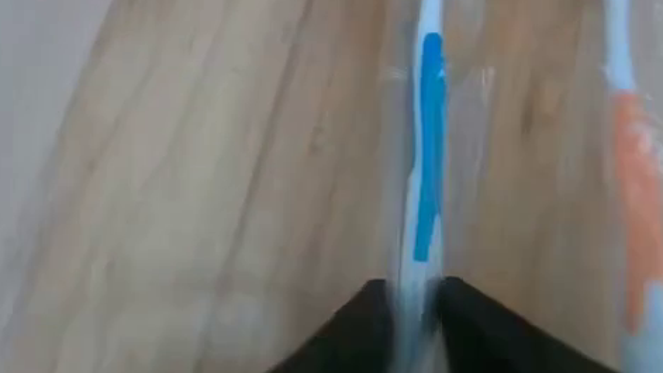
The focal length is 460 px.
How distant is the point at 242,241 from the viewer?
11.1 centimetres

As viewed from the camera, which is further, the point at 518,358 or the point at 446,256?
the point at 446,256

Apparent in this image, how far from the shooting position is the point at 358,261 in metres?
0.106

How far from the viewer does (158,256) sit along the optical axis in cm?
11.5

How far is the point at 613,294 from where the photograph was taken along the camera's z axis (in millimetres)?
99

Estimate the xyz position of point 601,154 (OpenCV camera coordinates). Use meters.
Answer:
(0.068, -0.008, 0.109)

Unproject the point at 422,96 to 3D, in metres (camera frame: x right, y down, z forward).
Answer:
(0.023, -0.022, 0.112)

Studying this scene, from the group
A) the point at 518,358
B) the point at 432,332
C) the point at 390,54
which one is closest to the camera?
the point at 518,358

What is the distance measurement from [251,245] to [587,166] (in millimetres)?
85

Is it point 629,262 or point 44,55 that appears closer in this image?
point 629,262

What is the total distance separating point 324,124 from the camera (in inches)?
4.59

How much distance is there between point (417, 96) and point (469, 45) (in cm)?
2.2

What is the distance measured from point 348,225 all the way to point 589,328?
6.1 centimetres

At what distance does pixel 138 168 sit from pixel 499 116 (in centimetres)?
9.3

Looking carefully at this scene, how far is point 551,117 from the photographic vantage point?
113 mm

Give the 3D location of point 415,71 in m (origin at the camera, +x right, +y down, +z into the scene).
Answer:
(0.022, -0.029, 0.116)

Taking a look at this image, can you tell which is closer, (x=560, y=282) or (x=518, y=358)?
(x=518, y=358)

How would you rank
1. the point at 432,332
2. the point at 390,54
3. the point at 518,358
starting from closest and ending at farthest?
the point at 518,358 < the point at 432,332 < the point at 390,54

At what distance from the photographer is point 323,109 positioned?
0.118 m

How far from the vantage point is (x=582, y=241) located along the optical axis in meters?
0.103

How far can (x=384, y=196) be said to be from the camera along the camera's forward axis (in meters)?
0.109

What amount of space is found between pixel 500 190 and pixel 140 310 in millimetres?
91

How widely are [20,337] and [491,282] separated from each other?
0.112 meters
